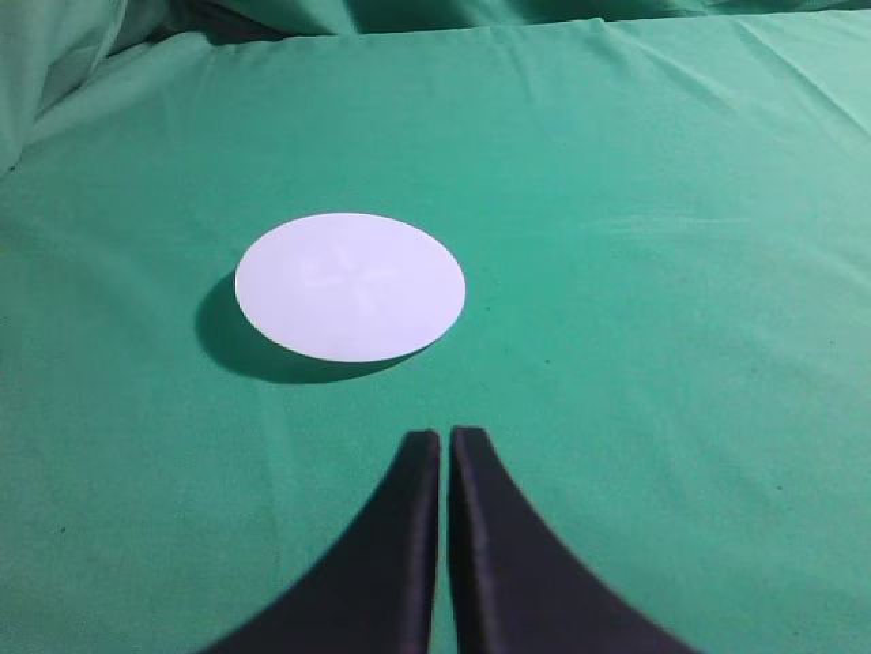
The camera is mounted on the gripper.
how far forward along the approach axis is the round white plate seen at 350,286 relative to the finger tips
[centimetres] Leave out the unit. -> 22.3
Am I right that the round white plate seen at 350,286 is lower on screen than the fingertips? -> no
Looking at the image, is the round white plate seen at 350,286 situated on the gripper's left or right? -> left
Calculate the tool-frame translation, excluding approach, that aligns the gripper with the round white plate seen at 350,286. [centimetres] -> left by 4.8, then down by 4.3
